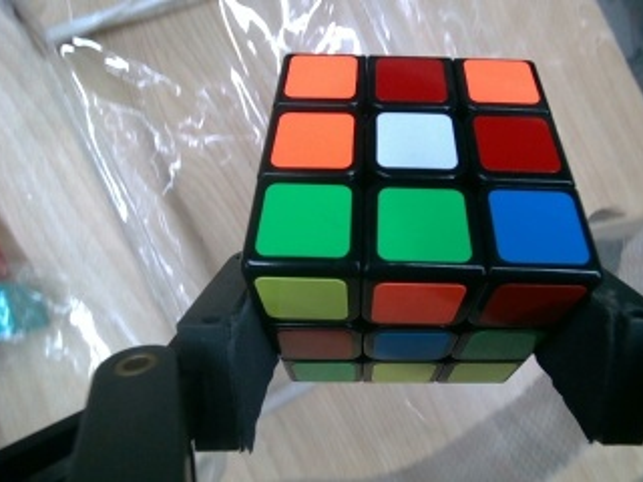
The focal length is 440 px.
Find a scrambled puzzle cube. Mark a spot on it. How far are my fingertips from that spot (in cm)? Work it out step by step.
Where the fingertips would meet: pixel (401, 266), depth: about 11.2 cm
Scrambled puzzle cube: pixel (414, 211), depth: about 7.3 cm
Ahead = object depth - fingertip depth = 7.3 - 11.2 = -3.9 cm
Right of the fingertips: about -0.1 cm
Down from the fingertips: about -1.1 cm
Distance = sqrt(ahead^2 + right^2 + down^2) = sqrt((-3.9)^2 + (-0.1)^2 + (-1.1)^2) = 4.1 cm
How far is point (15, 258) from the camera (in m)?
0.230
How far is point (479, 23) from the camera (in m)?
0.308
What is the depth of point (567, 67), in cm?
32.1
